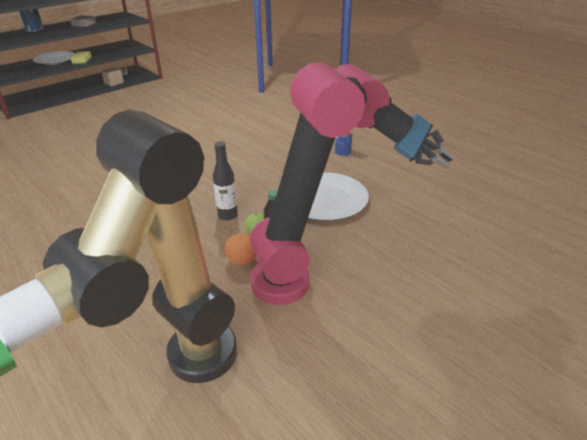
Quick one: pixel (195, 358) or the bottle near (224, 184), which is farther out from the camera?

The bottle near (224, 184).

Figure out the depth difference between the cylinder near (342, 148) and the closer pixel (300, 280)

21.6 in.

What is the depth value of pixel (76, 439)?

33.0 in.

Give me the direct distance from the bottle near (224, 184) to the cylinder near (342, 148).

21.1 in.

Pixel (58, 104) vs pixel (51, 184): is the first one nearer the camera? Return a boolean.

False

